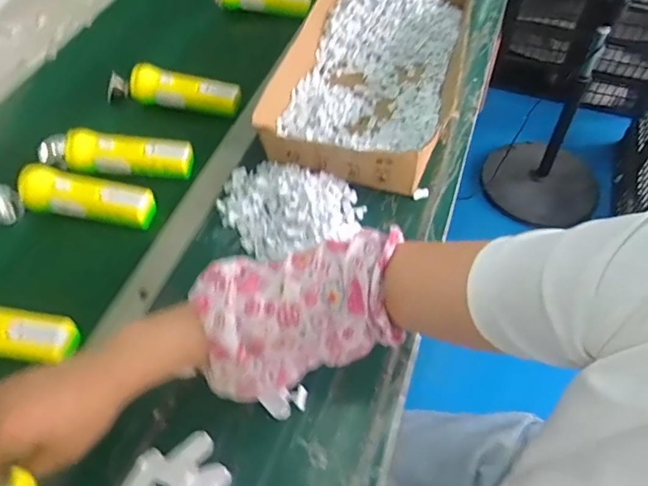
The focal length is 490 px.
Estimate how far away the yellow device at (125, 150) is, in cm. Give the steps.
Edge pixels: (39, 145), (193, 165)
Real size ≈ 21.6 cm
Size in pixels = √((193 - 39)² + (165 - 145)²) = 155 px
Distance = focal length · real size / size in pixels = 490 · 21.6 / 155 = 68.3 cm
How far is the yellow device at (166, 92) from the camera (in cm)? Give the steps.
Edge pixels: (109, 80), (241, 97)
Real size ≈ 20.6 cm
Size in pixels = √((241 - 109)² + (97 - 80)²) = 133 px
Distance = focal length · real size / size in pixels = 490 · 20.6 / 133 = 75.9 cm
